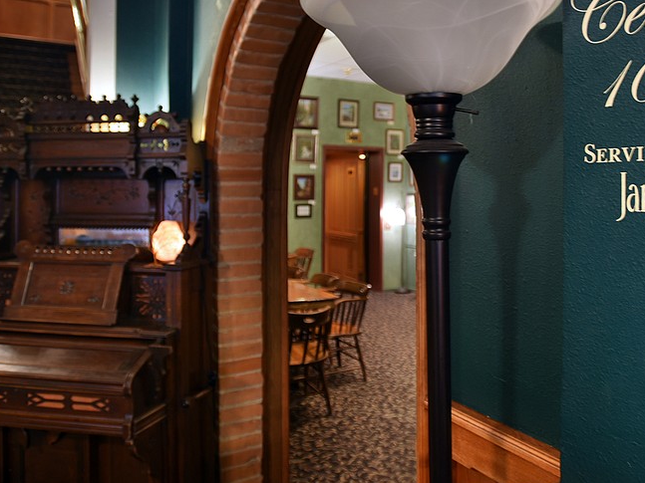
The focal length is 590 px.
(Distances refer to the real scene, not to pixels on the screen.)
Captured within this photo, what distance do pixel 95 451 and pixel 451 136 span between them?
2719 millimetres

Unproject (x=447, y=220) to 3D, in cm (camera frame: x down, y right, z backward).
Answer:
(-4, 24, -110)

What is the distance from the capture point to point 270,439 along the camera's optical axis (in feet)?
11.5

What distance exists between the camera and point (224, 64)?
3.18 m

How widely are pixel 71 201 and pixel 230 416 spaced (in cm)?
149

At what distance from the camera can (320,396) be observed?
5226mm

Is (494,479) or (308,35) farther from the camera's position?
(308,35)

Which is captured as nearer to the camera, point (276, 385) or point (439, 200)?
point (439, 200)

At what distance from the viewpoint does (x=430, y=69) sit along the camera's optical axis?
1008 millimetres

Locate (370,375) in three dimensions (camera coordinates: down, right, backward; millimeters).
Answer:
(1253, 477, -5599)

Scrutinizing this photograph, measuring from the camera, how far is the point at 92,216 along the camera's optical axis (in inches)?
138

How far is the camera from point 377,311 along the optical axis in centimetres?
841

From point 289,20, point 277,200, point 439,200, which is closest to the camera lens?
point 439,200

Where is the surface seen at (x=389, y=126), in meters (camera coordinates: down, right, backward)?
(-1.92, 1.14, -9.60)

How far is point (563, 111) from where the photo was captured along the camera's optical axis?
108cm

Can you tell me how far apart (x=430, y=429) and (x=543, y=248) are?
466 millimetres

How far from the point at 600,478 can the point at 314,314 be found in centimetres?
364

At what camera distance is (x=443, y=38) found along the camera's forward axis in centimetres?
96

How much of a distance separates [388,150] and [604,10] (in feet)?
29.1

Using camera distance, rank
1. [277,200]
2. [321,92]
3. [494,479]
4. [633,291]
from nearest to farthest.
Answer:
1. [633,291]
2. [494,479]
3. [277,200]
4. [321,92]

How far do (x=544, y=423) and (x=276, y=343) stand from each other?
237 cm

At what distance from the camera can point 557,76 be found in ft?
3.88

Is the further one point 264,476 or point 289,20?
point 264,476
